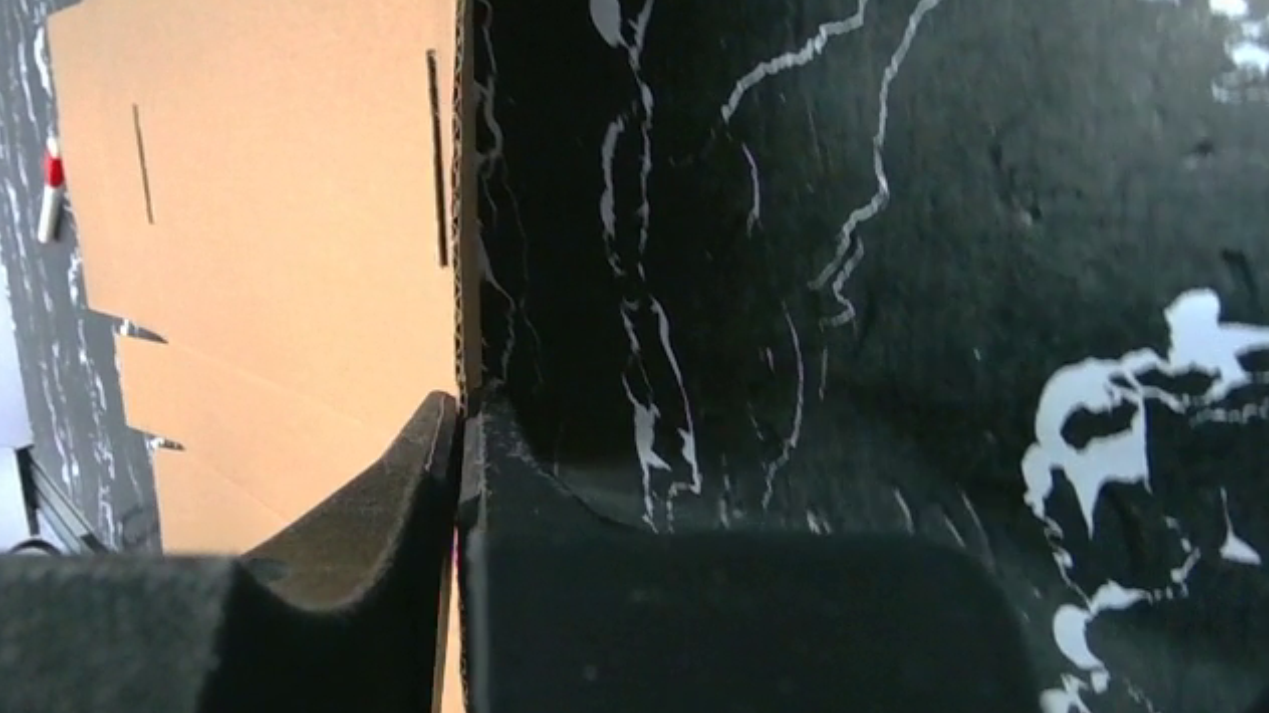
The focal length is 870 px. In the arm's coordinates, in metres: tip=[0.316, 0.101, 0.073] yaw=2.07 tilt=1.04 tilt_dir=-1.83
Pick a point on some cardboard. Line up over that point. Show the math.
Cardboard: at (254, 147)
Where the gripper would land: (693, 343)
Gap right in the image ≈ -0.214 m
Gap up in the image ≈ 0.032 m
Image right, in the arm's axes = (cos(yaw), sin(yaw)) = (cos(2.07), sin(2.07)) = (-0.479, 0.878)
Image up, in the arm's axes = (-sin(yaw), cos(yaw)) = (-0.878, -0.479)
Move = gap right * image right + gap up * image up = -0.214 * (-0.479, 0.878) + 0.032 * (-0.878, -0.479) = (0.074, -0.203) m
Goal = tip + move = (0.316, 0.101) + (0.074, -0.203) = (0.390, -0.102) m
Distance to move = sqrt(0.074^2 + (-0.203)^2) = 0.216 m
Lined up before the move (within 0.02 m)? 0.216 >= 0.02, so no
